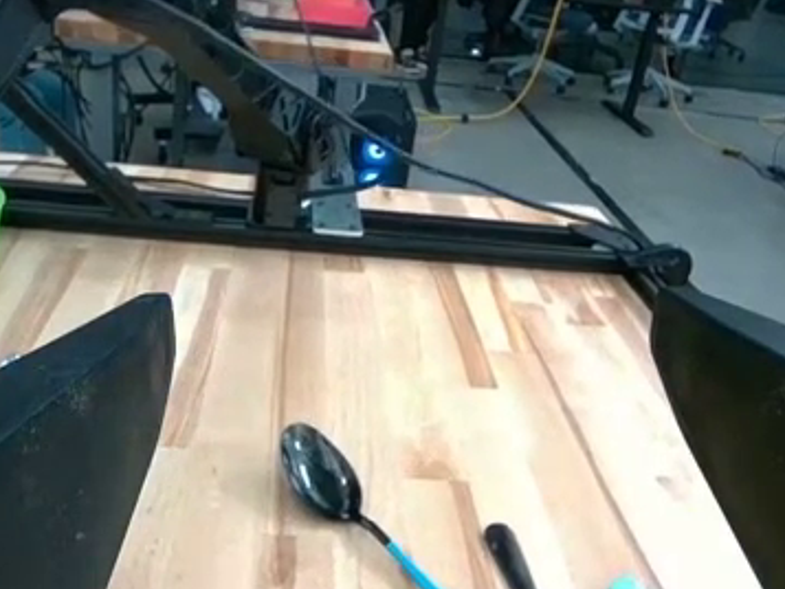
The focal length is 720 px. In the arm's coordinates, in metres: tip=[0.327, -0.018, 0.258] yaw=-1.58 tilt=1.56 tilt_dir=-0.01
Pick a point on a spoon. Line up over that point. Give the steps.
Spoon: pixel (326, 475)
Where the gripper would land: below the picture
Gap right in the picture ≈ -0.012 m
Gap up in the picture ≈ 0.241 m
Picture right, in the arm's axes = (cos(yaw), sin(yaw)) = (cos(-1.58), sin(-1.58)) = (-0.009, -1.000)
Picture up, in the arm's axes = (-sin(yaw), cos(yaw)) = (1.000, -0.009)
Move = gap right · picture right + gap up · picture up = -0.012 · (-0.009, -1.000) + 0.241 · (1.000, -0.009) = (0.241, 0.010) m
Target = tip + move = (0.327, -0.018) + (0.241, 0.010) = (0.568, -0.008) m
Distance to move = √(0.241² + 0.010²) = 0.241 m
Lined up to begin with (within 0.02 m)? 0.241 ≥ 0.02, so no
